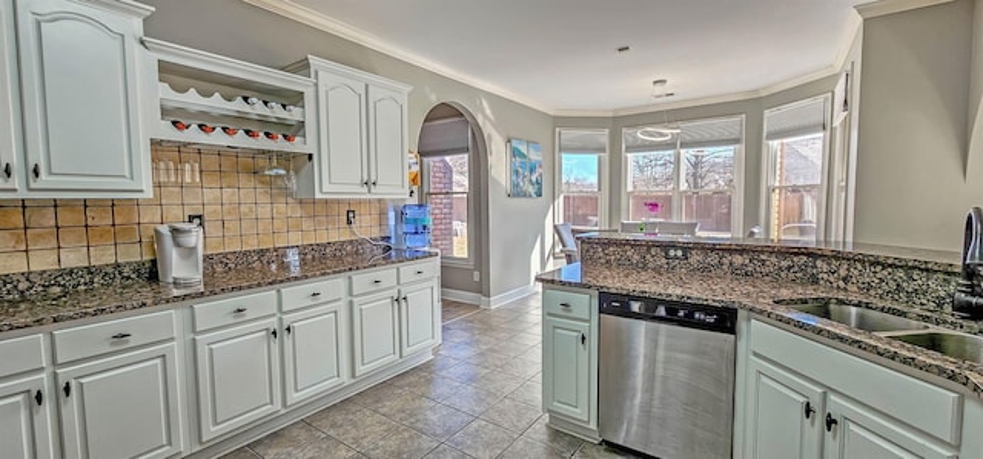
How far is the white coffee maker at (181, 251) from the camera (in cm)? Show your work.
Edges: (179, 222), (179, 288)
True span ≈ 34.7 cm
Apparent span = 288 - 222 = 66 px
Focal length ≈ 430 px
Distance from the camera = focal length · true span / apparent span = 430 · 34.7 / 66 = 226.1 cm
